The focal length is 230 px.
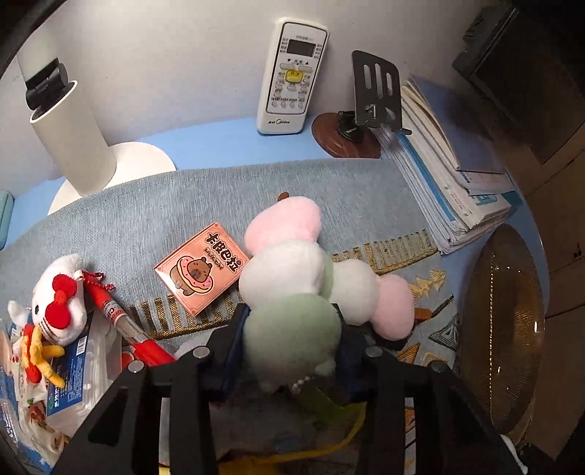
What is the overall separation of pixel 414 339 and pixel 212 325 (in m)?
0.179

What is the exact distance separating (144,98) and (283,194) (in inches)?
6.80

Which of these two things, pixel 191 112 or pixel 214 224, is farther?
pixel 191 112

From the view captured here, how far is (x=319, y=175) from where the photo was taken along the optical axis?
212 mm

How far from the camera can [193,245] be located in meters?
0.140

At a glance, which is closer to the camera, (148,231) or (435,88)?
(148,231)

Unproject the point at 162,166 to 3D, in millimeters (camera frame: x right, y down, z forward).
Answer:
(-109, -74, 164)

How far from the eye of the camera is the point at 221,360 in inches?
2.90

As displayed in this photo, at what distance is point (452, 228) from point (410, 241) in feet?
0.172

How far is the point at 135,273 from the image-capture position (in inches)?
5.26

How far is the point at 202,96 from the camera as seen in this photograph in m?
0.176

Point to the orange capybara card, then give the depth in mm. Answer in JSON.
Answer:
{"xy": [203, 268], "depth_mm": 138}

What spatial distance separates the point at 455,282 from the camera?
21.0 centimetres

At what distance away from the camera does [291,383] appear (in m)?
0.081

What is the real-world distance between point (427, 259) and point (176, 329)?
0.805 feet

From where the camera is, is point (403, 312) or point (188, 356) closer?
point (188, 356)

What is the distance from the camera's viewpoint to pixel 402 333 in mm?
145

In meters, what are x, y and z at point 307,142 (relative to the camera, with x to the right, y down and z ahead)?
(0.023, -0.122, 0.232)
